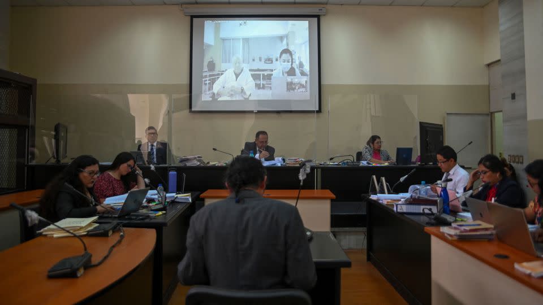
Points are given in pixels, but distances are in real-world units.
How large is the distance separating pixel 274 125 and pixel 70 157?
322 cm

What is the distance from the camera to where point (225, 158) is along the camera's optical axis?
556 centimetres

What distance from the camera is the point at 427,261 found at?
2.25 metres

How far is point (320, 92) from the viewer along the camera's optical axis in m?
5.72

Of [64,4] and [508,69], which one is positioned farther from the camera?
[64,4]

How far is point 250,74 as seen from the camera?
18.8 feet

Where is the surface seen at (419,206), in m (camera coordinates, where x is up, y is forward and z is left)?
(-0.43, 2.54, -1.18)

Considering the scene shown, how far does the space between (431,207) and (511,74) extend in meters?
2.42

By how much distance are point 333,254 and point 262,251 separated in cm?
65

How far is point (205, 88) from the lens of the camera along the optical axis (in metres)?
5.72

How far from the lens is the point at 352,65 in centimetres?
581

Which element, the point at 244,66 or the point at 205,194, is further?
the point at 244,66

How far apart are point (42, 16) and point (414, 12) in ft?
22.3

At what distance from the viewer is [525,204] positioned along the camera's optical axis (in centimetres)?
255

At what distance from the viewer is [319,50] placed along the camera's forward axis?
5.71m

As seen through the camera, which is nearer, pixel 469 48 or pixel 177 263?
pixel 177 263

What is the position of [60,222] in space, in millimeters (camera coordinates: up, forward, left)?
(-443, 2023, 1340)

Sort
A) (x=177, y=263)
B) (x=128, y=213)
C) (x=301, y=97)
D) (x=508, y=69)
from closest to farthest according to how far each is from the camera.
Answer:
(x=128, y=213) < (x=177, y=263) < (x=508, y=69) < (x=301, y=97)

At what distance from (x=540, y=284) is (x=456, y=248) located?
2.09ft

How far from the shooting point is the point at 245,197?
4.22ft

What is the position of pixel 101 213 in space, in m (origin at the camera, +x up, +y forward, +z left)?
(-0.47, 2.46, 1.31)

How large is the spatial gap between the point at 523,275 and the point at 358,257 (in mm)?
2571

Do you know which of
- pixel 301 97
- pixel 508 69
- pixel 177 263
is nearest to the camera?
pixel 177 263
